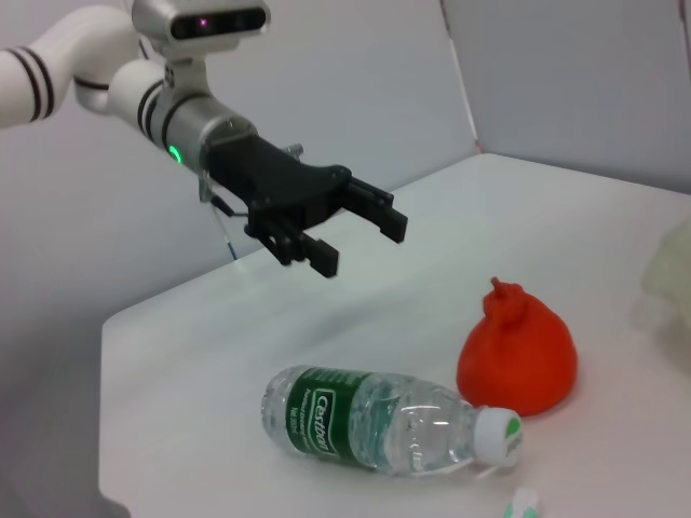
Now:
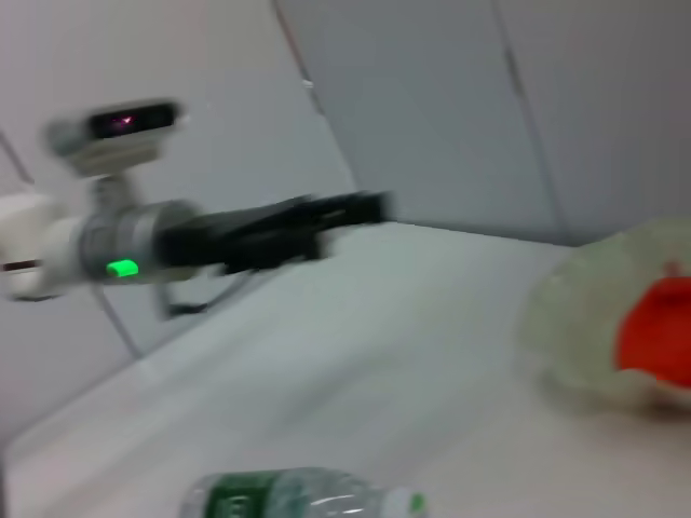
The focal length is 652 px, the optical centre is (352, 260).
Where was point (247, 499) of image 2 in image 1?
[334, 393]
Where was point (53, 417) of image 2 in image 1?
[149, 300]
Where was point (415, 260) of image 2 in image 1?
[527, 197]
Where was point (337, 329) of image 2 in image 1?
[435, 255]
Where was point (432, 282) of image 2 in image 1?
[544, 220]
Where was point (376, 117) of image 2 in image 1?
[508, 38]
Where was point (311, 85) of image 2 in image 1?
[442, 0]
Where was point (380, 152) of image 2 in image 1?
[506, 79]
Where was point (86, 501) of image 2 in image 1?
[173, 379]
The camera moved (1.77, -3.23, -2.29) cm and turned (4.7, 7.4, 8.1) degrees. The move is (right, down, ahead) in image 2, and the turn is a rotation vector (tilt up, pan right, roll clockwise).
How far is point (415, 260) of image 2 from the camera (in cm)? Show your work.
In image 1: (527, 197)
Lens distortion: small
Corrected for the turn = (527, 197) rotated by (-4.7, -7.4, -8.1) degrees = (432, 234)
Disparity in y = 234 - 260 = -26 px
Pixels from centre = 234 - 260 = -26 px
Depth = (focal length · move down - pixels from centre · move ahead) / disparity = (652 · (-3.23) - (-26) · (-2.29)) / (-26) = (-2105.96 - 59.54) / (-26) = -2165.5 / (-26) = 83.3 cm
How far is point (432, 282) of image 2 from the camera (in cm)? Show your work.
In image 1: (544, 220)
Lens distortion: small
Corrected for the turn = (544, 220) rotated by (-4.7, -7.4, -8.1) degrees = (452, 254)
Disparity in y = 254 - 282 = -28 px
Pixels from centre = 254 - 260 = -6 px
Depth = (focal length · move down - pixels from centre · move ahead) / disparity = (652 · (-3.23) - (-6) · (-2.29)) / (-28) = (-2105.96 - 13.74) / (-28) = -2119.7 / (-28) = 75.7 cm
